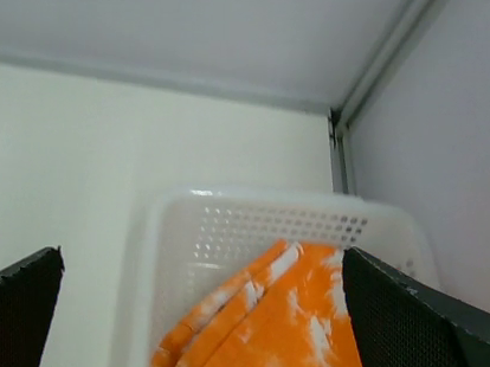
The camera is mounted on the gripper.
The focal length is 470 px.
distance from fingertips to the white basket at (204, 236): 31.4 centimetres.
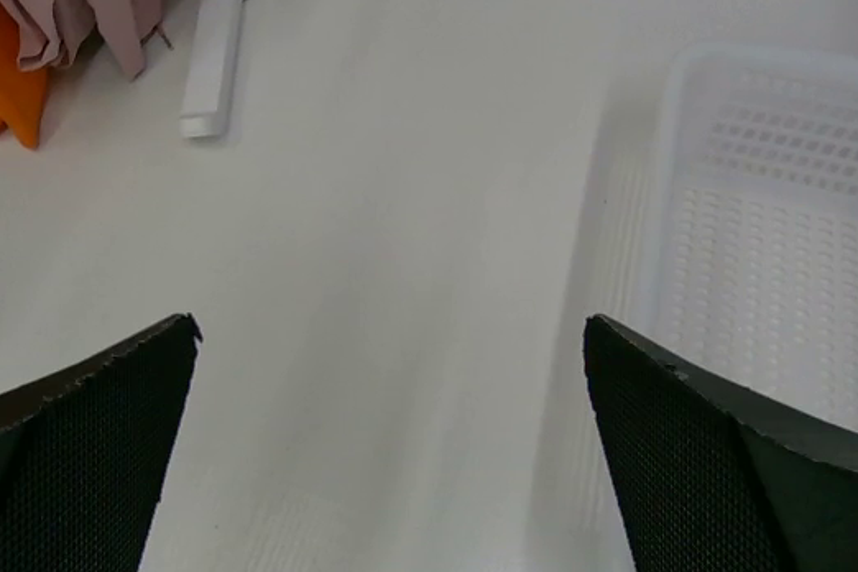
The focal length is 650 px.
distance from fingertips to the white basket at (783, 278): 39.8 centimetres.
